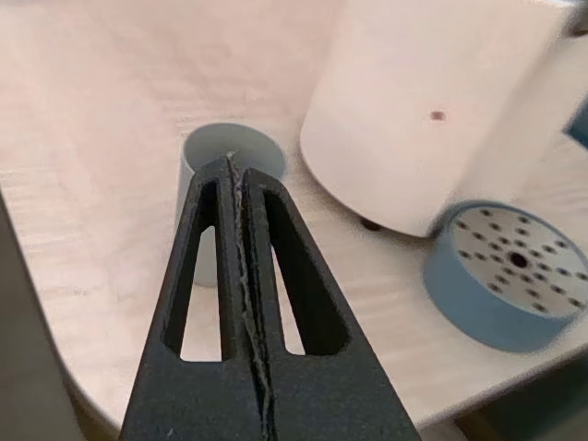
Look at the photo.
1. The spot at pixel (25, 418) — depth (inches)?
45.9in, roughly.
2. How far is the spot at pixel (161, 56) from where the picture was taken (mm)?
Around 716mm.
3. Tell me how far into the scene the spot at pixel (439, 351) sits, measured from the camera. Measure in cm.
Around 50.9cm.
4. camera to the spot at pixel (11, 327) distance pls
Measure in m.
It's roughly 1.284m from the lens.
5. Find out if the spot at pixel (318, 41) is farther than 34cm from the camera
yep
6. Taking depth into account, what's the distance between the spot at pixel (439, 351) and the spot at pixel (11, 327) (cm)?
That's roughly 108.7cm.
